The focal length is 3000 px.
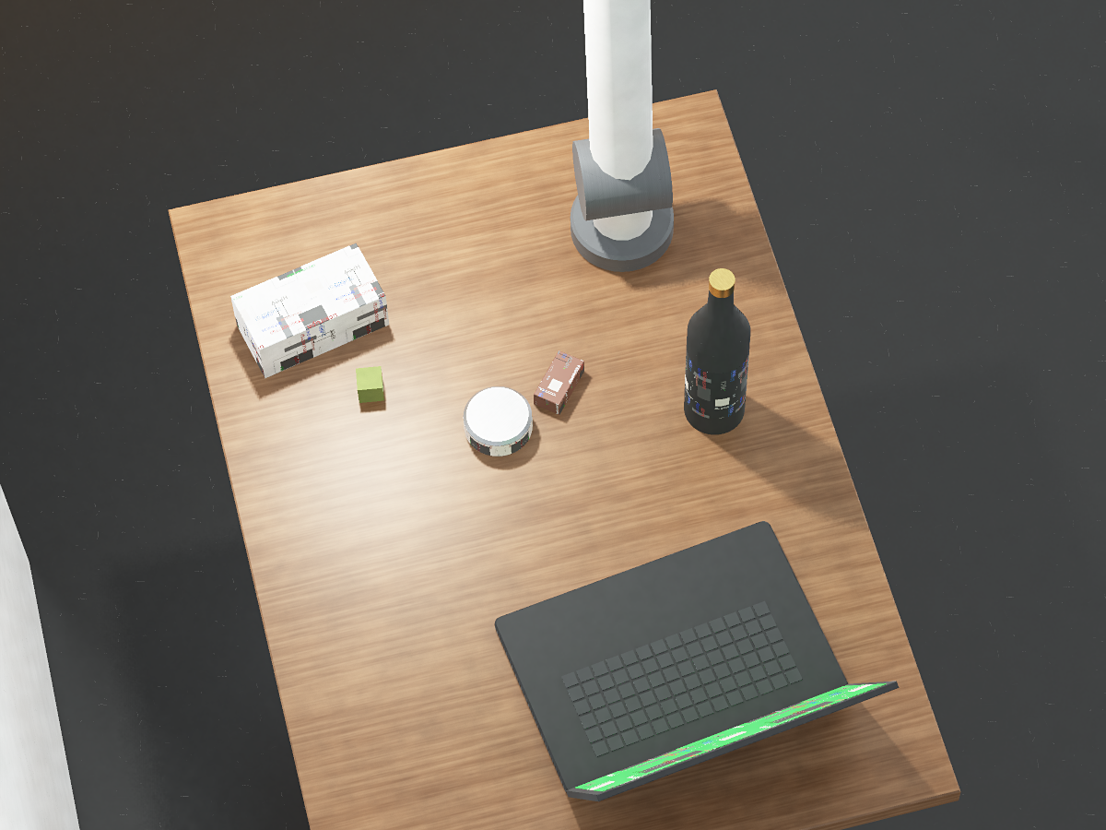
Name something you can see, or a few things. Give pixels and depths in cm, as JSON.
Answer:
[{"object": "block", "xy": [370, 385], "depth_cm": 373.7}, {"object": "box", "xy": [558, 383], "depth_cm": 374.0}]

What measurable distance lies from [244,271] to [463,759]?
2.425 feet

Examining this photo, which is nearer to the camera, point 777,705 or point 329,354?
point 777,705

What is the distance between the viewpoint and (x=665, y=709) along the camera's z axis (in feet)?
11.59

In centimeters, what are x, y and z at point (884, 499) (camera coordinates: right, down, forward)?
(51.4, 13.1, 466.2)

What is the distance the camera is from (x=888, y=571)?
15.093 feet

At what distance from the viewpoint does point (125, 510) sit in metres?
4.67

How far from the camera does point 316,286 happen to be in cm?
376.4

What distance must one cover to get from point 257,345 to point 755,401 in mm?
624

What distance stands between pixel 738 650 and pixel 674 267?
0.55 metres

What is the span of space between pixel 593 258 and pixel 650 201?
136 millimetres

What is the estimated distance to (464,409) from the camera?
3.72 metres

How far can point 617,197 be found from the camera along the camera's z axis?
3.73 metres

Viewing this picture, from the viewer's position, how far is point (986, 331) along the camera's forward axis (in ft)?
15.78

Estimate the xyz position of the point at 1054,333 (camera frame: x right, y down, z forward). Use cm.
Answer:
(80.3, -13.1, 480.6)

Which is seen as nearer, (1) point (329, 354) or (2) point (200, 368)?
(1) point (329, 354)

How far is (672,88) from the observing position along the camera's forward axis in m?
5.06

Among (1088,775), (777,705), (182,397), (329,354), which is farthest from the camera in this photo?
(182,397)
